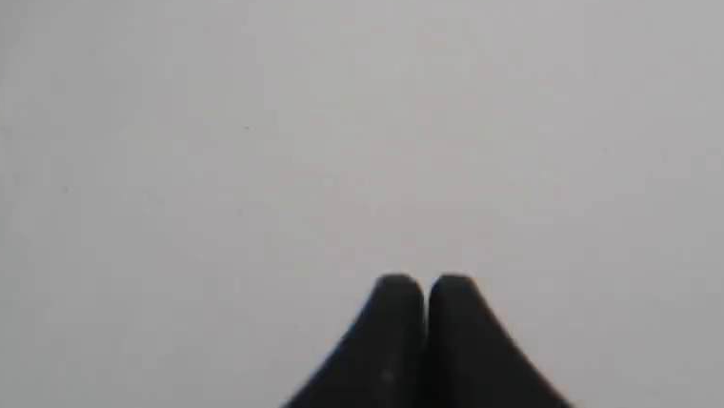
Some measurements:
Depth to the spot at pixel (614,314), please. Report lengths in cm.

36.3

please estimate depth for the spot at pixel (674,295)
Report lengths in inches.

14.7

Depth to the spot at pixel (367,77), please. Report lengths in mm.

515

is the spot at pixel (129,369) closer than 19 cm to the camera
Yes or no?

no

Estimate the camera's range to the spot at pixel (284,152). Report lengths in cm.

45.2

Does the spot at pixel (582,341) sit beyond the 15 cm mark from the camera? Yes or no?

yes

